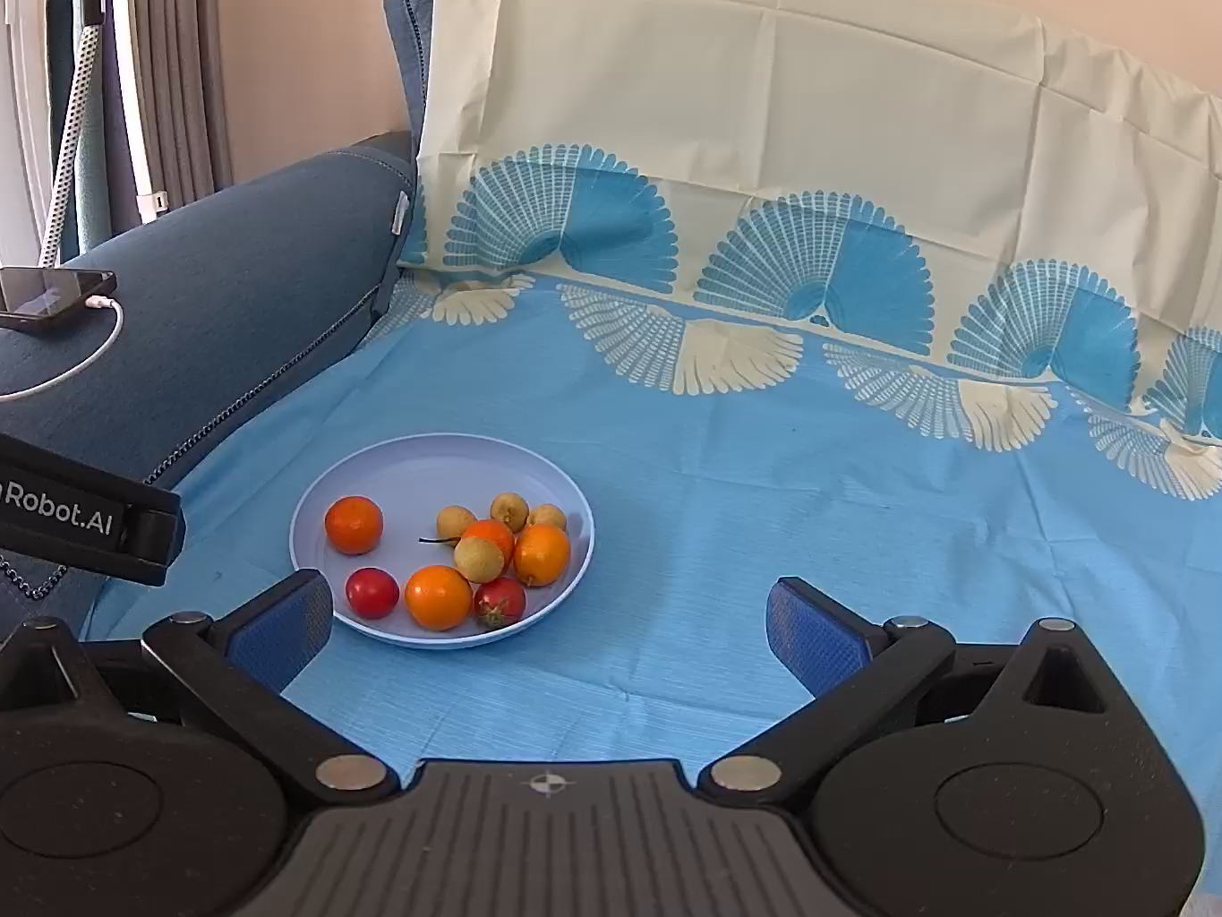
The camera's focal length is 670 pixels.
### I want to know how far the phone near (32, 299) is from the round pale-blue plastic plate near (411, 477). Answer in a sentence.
The phone near (32, 299) and the round pale-blue plastic plate near (411, 477) sit about 307 mm from each other.

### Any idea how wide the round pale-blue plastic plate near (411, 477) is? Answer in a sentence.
The width of the round pale-blue plastic plate near (411, 477) is 191 mm.

